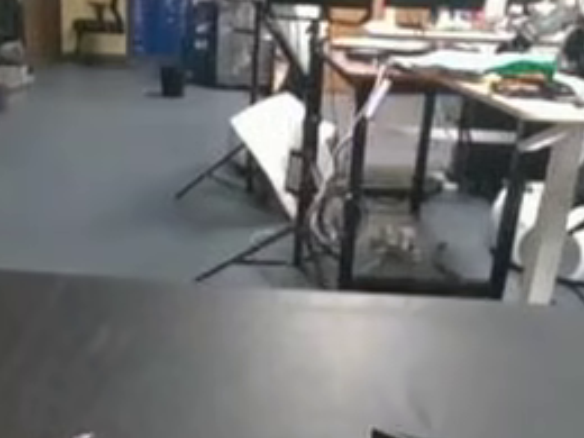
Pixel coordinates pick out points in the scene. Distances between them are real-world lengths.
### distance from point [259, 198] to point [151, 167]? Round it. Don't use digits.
seventy-five centimetres

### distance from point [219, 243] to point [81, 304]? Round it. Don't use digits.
two hundred forty-one centimetres

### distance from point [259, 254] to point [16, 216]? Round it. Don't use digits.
one hundred eleven centimetres

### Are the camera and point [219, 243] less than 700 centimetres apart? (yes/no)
yes

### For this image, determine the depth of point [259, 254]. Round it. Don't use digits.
two hundred eighty centimetres

